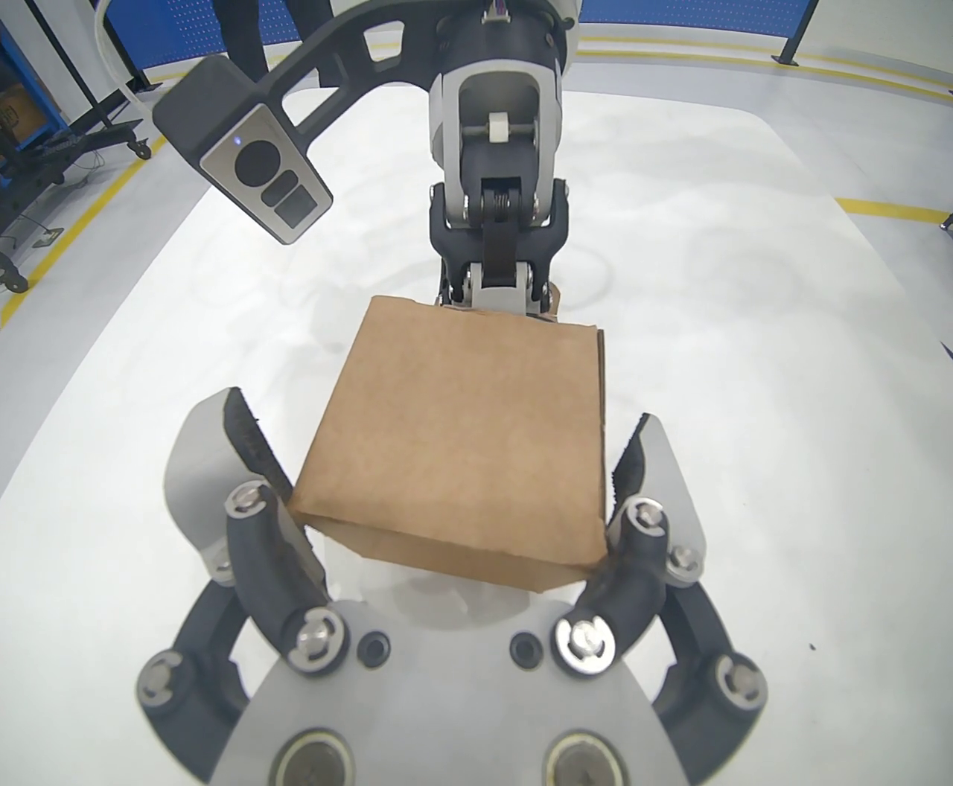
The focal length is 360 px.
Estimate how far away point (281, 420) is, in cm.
19.4
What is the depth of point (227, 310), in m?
0.239
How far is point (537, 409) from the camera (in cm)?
10.3
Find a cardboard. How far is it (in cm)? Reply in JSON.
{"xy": [458, 451], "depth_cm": 9.6}
